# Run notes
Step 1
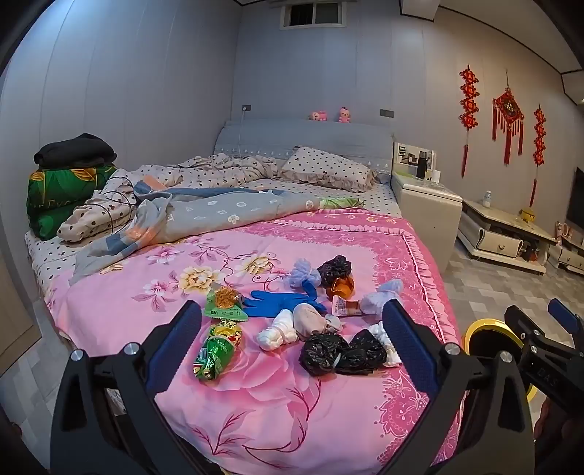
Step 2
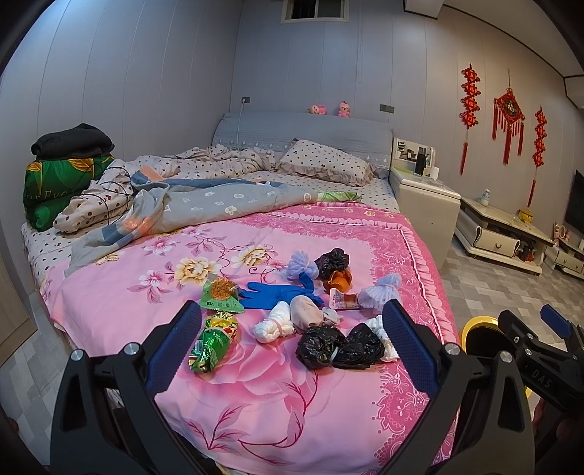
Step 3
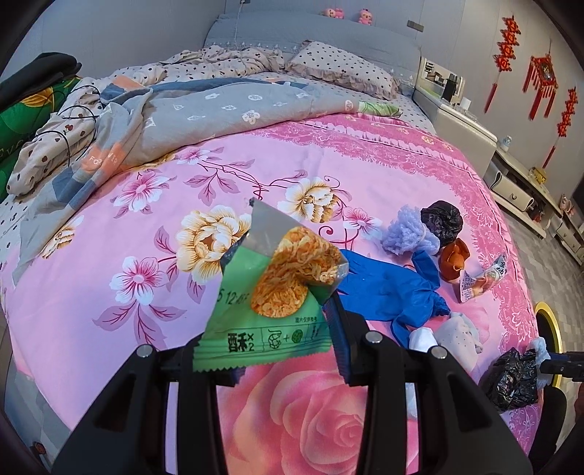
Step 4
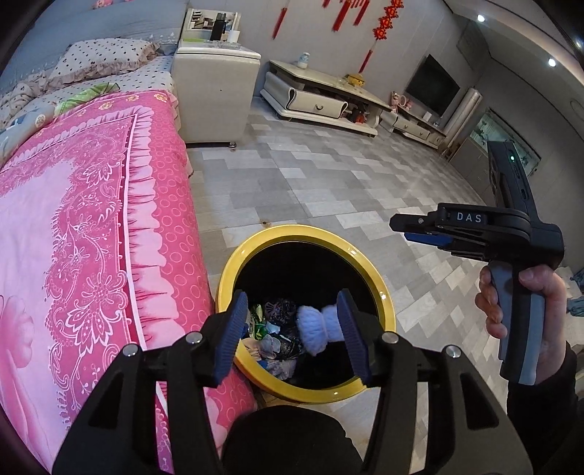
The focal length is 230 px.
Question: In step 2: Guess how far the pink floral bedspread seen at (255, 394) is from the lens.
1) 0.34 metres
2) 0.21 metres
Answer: 2

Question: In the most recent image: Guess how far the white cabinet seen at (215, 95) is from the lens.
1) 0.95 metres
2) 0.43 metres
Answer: 1

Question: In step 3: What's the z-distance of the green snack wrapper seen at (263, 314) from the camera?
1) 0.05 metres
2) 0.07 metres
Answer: 2

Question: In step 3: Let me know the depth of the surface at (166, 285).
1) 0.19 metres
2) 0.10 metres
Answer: 1

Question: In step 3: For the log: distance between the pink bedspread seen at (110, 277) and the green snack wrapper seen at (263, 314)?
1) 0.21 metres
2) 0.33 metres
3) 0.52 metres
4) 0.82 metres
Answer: 1

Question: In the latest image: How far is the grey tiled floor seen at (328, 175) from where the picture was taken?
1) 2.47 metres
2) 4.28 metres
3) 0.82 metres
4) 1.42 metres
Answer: 4

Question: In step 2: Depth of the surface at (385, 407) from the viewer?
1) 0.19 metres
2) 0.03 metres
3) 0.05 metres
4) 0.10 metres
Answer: 1

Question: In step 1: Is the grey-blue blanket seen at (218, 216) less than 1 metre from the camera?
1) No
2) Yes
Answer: 2

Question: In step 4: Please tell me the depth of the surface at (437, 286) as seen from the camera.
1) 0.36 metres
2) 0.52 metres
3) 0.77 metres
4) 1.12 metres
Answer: 4

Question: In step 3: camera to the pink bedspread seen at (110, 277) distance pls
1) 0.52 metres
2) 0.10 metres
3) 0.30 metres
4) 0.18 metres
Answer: 4

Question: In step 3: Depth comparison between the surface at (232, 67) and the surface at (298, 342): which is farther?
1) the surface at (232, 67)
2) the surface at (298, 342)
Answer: 1

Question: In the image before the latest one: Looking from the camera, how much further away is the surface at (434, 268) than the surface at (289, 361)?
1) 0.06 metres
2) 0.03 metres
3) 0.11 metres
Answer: 1

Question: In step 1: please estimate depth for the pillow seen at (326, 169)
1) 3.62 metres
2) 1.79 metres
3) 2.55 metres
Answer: 2

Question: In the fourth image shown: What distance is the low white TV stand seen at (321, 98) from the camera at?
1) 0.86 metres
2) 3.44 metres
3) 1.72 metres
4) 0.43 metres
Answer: 3

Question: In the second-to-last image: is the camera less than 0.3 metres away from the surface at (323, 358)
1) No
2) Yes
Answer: 2

